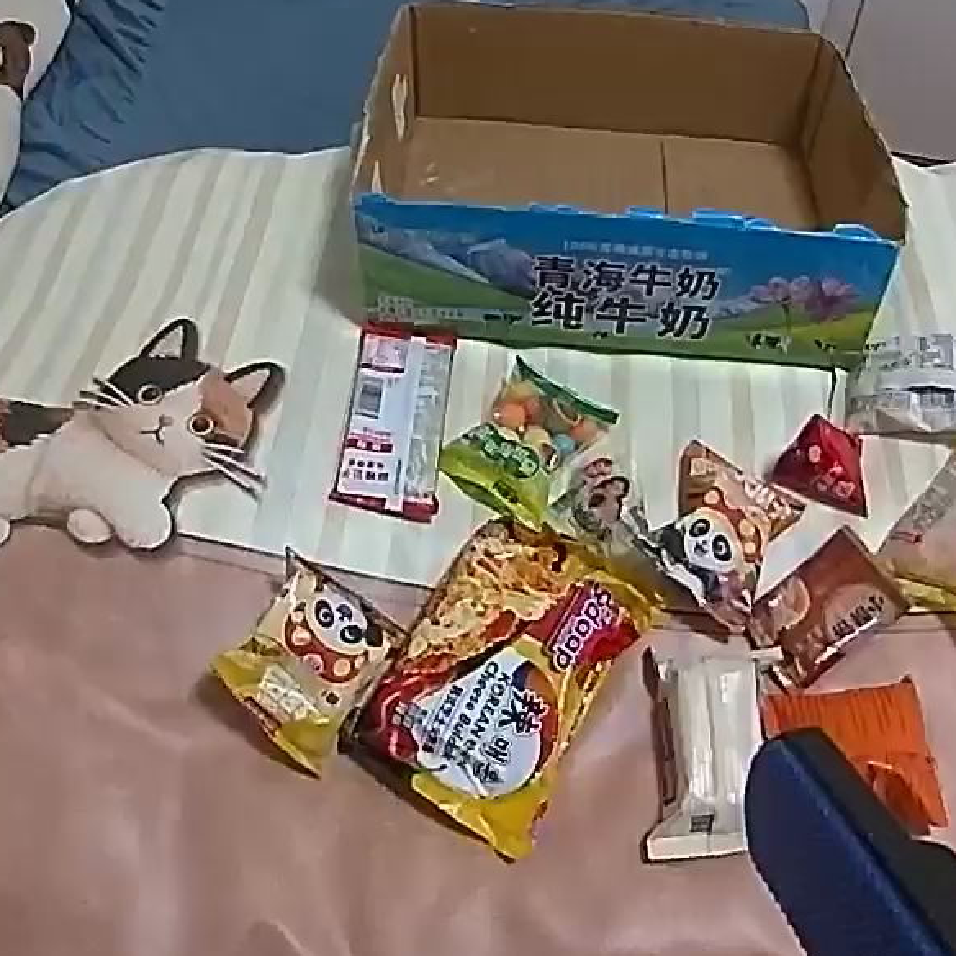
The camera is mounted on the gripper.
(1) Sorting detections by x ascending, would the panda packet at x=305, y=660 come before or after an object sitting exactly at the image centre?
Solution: before
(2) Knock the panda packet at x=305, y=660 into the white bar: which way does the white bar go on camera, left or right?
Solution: right
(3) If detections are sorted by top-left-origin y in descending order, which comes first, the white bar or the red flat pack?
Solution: the white bar
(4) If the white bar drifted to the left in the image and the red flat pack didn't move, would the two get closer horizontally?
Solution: yes
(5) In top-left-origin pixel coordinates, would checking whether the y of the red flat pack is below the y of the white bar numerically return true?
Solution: yes
